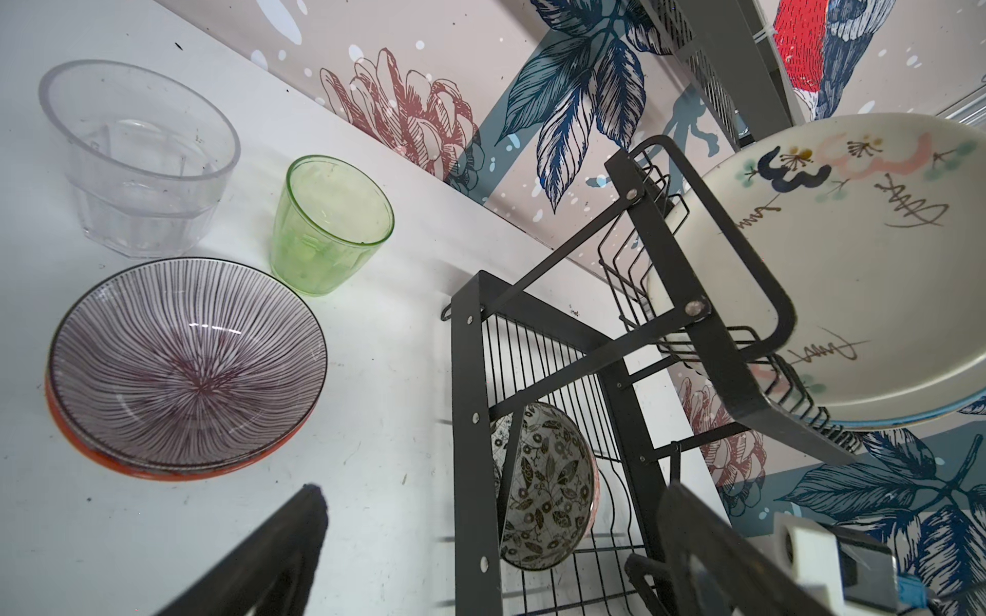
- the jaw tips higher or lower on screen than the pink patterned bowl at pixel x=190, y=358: Lower.
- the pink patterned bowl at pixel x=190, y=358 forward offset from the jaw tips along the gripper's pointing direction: 117mm.
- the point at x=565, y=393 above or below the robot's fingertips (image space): Above.
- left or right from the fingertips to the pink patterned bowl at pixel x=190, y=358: Left.
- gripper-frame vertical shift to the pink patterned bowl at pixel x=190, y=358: 38mm down.
